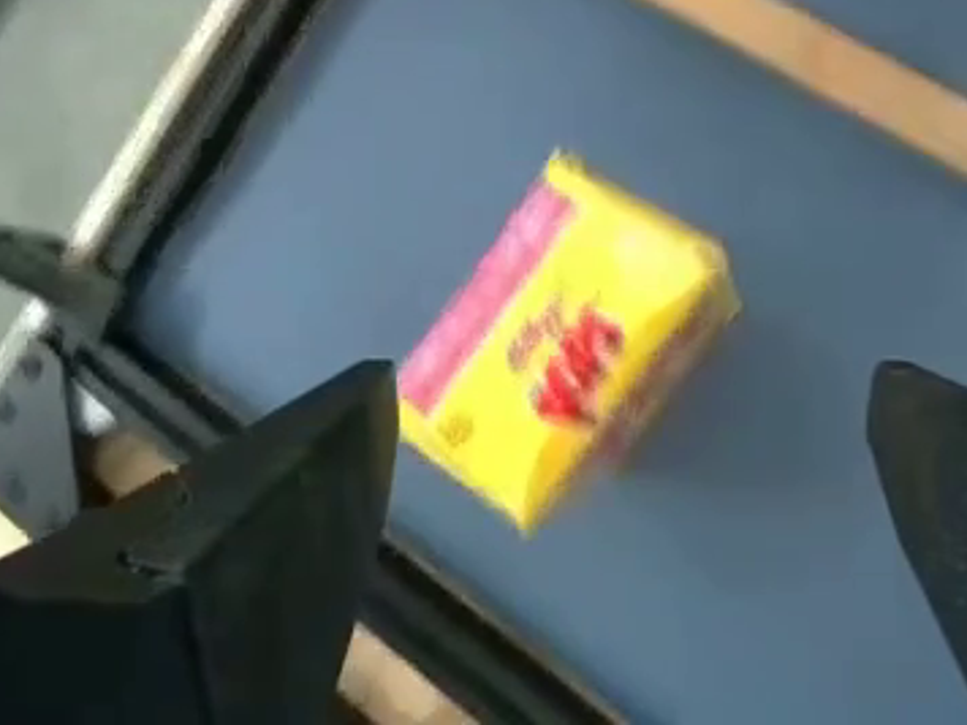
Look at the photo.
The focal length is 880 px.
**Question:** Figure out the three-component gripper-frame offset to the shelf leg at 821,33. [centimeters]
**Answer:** 7.2 centimetres to the right, then 2.3 centimetres up, then 18.6 centimetres forward

